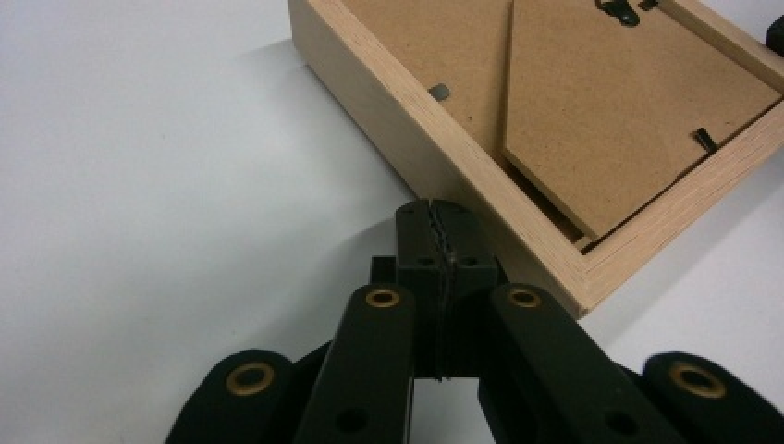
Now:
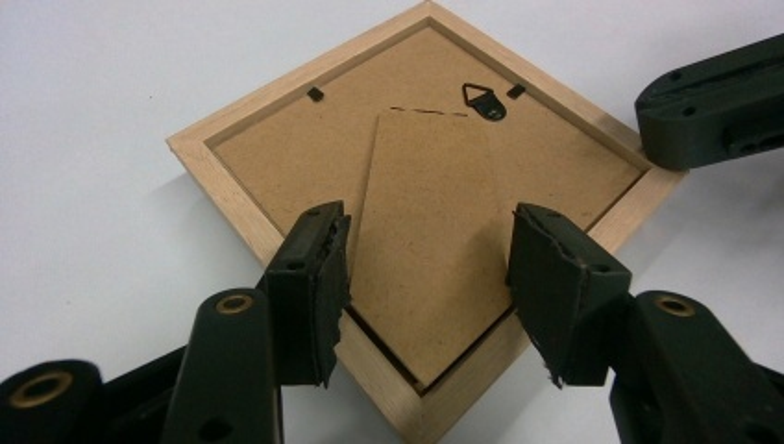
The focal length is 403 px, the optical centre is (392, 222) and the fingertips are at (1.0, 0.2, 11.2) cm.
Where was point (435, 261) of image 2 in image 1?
[592, 130]
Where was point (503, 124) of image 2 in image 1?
[638, 31]
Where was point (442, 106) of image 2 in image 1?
[575, 4]
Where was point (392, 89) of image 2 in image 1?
out of view
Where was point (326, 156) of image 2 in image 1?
[456, 27]
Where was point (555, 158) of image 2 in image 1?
[692, 68]
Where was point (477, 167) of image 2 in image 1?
[619, 59]
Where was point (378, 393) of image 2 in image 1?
[537, 244]
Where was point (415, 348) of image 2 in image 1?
[582, 201]
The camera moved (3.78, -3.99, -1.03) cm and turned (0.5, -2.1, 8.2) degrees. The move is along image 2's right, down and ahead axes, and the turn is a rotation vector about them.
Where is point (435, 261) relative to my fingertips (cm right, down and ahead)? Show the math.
Match in image 1: (592, 130)
Lens distortion: small
Corrected for the turn = (592, 130) rotated by (-0.5, 2.1, -8.2) degrees = (595, 103)
Disparity in x = 595 - 435 = 160 px
Pixels from centre = 595 - 392 = 203 px
Depth = (focal length · move right - pixels from centre · move ahead) / disparity = (403 · 3.78 - 203 · (-1.03)) / 160 = (1523.34 - (-209.09)) / 160 = 1732.43 / 160 = 10.8 cm
Right of the camera = (x - centre x) · depth / focal length = (435 - 392) · 10.8 / 403 = 1.2 cm
Down from the camera = (y - centre y) · depth / focal length = (261 - 222) · 10.8 / 403 = 1.0 cm
Offset = (right, down, depth) - fingertips = (1.2, 1.0, 10.8) - (1.0, 0.2, 11.2) = (0.2, 0.8, -0.4) cm
Between the fingers? yes
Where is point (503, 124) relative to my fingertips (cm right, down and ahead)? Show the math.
Match in image 1: (638, 31)
Lens distortion: small
Corrected for the turn = (638, 31) rotated by (-0.5, 2.1, -8.2) degrees = (627, -4)
Disparity in y = -4 - 124 = -128 px
Pixels from centre = -4 - 222 = -226 px
Depth = (focal length · move down - pixels from centre · move ahead) / disparity = (403 · (-3.99) - (-226) · (-1.03)) / (-128) = (-1607.97 - 232.78) / (-128) = -1840.75 / (-128) = 14.4 cm
Right of the camera = (x - centre x) · depth / focal length = (503 - 392) · 14.4 / 403 = 4.0 cm
Down from the camera = (y - centre y) · depth / focal length = (124 - 222) · 14.4 / 403 = -3.5 cm
Offset = (right, down, depth) - fingertips = (4.0, -3.5, 14.4) - (1.0, 0.2, 11.2) = (3.0, -3.7, 3.2) cm
Between the fingers? no
